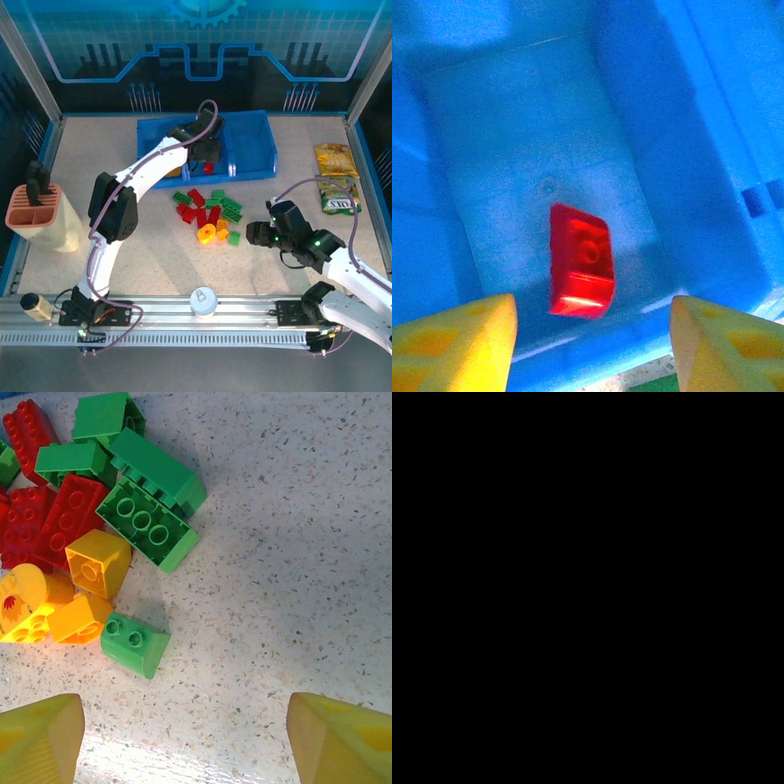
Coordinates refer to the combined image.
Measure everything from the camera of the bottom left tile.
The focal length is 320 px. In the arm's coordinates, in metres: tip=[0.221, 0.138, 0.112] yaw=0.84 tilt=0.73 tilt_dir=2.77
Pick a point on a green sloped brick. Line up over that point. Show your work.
Green sloped brick: at (134, 643)
Where the gripper would land: (237, 685)
Error right in the picture ≈ -0.053 m
Error up in the picture ≈ 0.024 m
Picture right, in the arm's axes = (cos(yaw), sin(yaw)) = (cos(0.84), sin(0.84)) = (0.667, 0.745)
Picture up, in the arm's axes = (-sin(yaw), cos(yaw)) = (-0.745, 0.667)
Move = error right × picture right + error up × picture up = -0.053 × (0.667, 0.745) + 0.024 × (-0.745, 0.667) = (-0.053, -0.023) m
Goal = tip + move = (0.221, 0.138) + (-0.053, -0.023) = (0.168, 0.115) m
Distance to move = √((-0.053)² + (-0.023)²) = 0.058 m
Already lined up (within 0.02 m)? 0.058 ≥ 0.02, so no
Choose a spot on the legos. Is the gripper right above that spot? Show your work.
Legos: at (81, 514)
Where the gripper would land: (237, 685)
Error right in the picture ≈ -0.099 m
Error up in the picture ≈ 0.114 m
Picture right, in the arm's axes = (cos(yaw), sin(yaw)) = (cos(0.84), sin(0.84)) = (0.667, 0.745)
Picture up, in the arm's axes = (-sin(yaw), cos(yaw)) = (-0.745, 0.667)
Move = error right × picture right + error up × picture up = -0.099 × (0.667, 0.745) + 0.114 × (-0.745, 0.667) = (-0.151, 0.002) m
Goal = tip + move = (0.221, 0.138) + (-0.151, 0.002) = (0.070, 0.140) m
Distance to move = √((-0.151)² + 0.002²) = 0.151 m
Lined up (within 0.02 m)? 0.151 ≥ 0.02, so no
